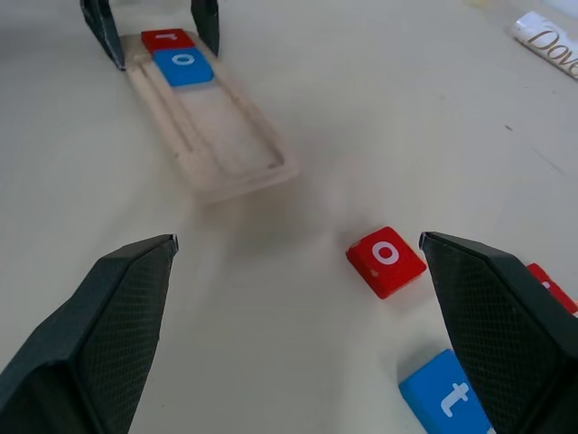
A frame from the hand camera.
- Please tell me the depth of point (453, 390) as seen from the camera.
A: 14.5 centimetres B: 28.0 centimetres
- A
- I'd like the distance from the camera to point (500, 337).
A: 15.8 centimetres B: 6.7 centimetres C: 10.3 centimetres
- B
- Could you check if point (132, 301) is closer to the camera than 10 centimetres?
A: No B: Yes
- B
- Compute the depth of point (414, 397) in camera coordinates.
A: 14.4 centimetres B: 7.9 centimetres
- A
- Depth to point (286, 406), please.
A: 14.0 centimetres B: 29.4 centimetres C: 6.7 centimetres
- A
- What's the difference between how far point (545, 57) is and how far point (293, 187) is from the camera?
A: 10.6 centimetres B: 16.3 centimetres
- B
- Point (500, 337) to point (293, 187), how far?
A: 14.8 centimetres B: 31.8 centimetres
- A
